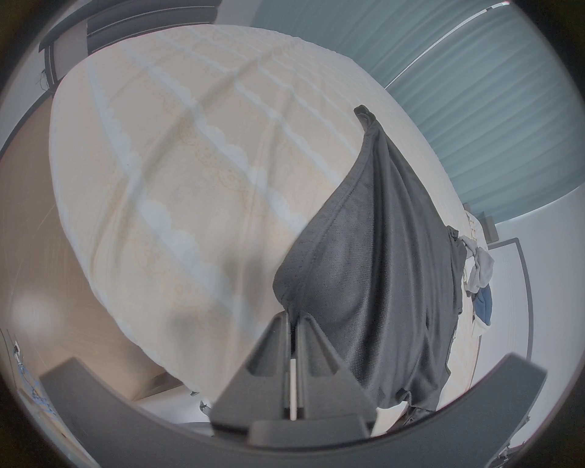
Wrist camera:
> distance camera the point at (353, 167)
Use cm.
about 17.8 centimetres
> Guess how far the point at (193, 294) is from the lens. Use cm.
about 8.0 centimetres
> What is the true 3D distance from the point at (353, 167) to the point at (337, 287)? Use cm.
about 14.2 centimetres
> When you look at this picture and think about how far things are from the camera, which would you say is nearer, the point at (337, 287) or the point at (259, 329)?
the point at (259, 329)
